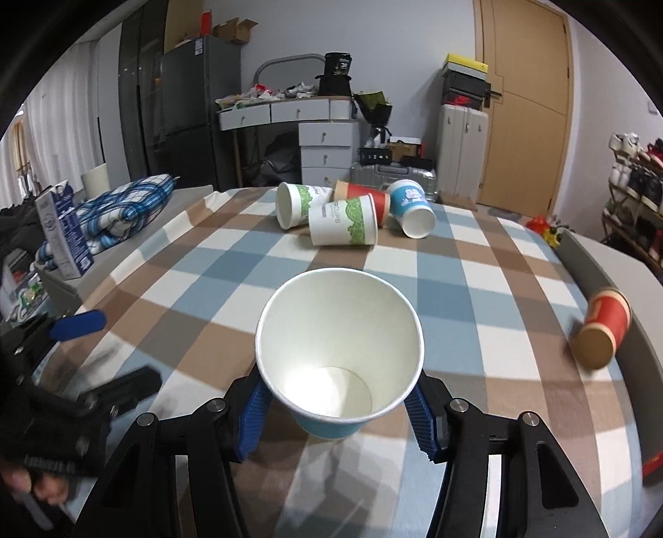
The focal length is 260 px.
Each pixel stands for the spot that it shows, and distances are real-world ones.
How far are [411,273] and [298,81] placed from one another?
202.9 centimetres

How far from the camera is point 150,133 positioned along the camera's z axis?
5.597ft

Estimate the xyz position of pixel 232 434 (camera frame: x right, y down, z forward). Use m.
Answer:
(-0.031, 0.049, 0.061)

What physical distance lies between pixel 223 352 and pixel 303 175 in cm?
163.6

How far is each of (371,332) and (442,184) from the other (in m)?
1.57

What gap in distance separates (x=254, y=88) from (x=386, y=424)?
2.02 metres

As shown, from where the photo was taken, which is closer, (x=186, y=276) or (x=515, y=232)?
(x=186, y=276)

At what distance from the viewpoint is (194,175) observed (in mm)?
1785

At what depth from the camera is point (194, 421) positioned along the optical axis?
6.1 cm

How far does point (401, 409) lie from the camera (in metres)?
0.16

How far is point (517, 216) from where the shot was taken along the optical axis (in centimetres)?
172.4

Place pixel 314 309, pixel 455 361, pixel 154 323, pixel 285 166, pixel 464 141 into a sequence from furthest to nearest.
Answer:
pixel 285 166, pixel 464 141, pixel 154 323, pixel 455 361, pixel 314 309

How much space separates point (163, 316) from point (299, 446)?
0.20m

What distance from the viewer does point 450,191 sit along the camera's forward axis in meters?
1.44

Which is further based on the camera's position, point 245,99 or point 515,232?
point 245,99

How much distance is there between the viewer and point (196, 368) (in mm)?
184

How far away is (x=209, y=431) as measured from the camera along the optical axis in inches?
2.28

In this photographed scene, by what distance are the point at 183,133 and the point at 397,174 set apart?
1.66 meters

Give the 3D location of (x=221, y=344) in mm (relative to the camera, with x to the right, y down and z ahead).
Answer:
(-99, 66, 208)

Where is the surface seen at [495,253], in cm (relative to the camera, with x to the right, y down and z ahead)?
(25.6, -2.9, 34.4)

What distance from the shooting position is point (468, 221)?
44.6cm

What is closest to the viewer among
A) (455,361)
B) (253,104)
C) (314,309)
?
(314,309)
